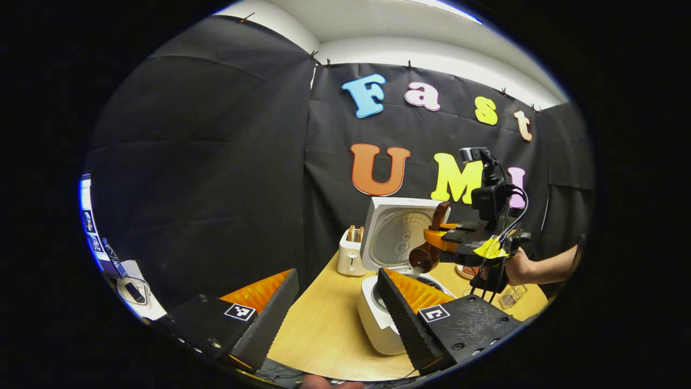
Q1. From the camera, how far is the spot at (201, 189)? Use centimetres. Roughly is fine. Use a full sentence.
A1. In camera coordinates, the spot at (201, 189) has a depth of 43 centimetres.

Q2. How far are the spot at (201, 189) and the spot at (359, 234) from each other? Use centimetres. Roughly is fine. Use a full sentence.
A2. In the real scene, the spot at (201, 189) and the spot at (359, 234) are separated by 62 centimetres, point to point.

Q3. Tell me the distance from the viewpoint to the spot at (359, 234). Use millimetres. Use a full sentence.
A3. Measured from the camera, the spot at (359, 234) is 649 millimetres away.

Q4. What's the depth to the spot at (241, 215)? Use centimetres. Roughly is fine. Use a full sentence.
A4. In this image, the depth of the spot at (241, 215) is roughly 58 centimetres.

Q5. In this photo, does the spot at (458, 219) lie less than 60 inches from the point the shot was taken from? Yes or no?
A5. Yes.

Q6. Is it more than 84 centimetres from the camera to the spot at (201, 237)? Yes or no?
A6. No.

